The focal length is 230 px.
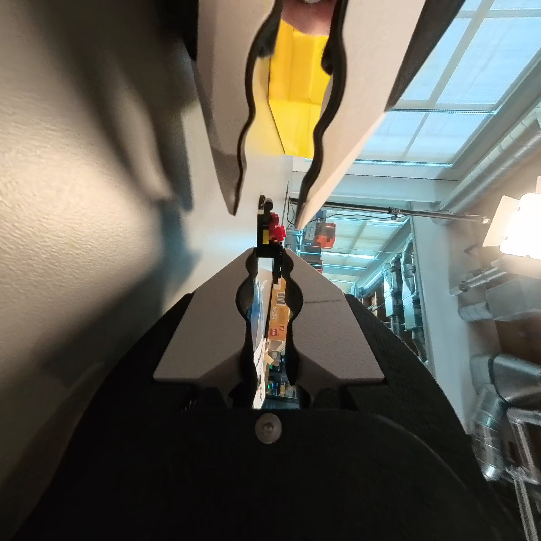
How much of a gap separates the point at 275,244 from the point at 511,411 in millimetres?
3155

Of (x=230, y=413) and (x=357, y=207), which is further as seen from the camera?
(x=357, y=207)

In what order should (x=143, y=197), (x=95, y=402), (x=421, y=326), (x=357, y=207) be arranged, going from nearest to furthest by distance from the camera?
(x=95, y=402)
(x=143, y=197)
(x=357, y=207)
(x=421, y=326)

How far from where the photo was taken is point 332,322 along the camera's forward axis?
0.082 meters

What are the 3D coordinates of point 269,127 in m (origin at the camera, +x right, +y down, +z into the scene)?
(-0.002, -0.191, 0.303)

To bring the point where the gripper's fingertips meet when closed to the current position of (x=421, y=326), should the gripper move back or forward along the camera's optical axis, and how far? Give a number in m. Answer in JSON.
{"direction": "forward", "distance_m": 3.259}

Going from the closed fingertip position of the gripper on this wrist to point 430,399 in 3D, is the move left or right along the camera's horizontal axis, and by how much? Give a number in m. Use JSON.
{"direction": "right", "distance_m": 0.042}

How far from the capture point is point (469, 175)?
2.627m

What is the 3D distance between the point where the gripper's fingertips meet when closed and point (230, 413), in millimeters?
111

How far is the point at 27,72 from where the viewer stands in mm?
46

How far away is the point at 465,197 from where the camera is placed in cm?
275.0

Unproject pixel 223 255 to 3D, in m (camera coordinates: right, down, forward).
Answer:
(-0.036, -0.011, 0.174)

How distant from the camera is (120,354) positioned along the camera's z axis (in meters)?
0.079

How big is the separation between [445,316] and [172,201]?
3.486 m

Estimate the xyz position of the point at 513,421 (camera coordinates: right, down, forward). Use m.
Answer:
(2.167, 1.345, 2.024)

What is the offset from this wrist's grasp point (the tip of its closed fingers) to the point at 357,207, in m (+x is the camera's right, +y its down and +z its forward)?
(0.346, -0.237, 0.747)

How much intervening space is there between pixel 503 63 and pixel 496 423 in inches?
135.08

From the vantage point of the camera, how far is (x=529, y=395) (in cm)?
196.5

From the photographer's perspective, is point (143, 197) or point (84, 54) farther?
point (143, 197)

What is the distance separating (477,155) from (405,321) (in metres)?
2.522

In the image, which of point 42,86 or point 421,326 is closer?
point 42,86

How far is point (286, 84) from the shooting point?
0.846 ft

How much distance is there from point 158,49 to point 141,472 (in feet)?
0.411

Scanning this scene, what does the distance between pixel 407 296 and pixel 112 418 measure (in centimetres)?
441.7

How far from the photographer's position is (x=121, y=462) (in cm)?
4.5

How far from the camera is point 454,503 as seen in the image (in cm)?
4.0

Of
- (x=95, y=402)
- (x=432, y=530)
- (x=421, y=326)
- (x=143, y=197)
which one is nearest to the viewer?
(x=432, y=530)
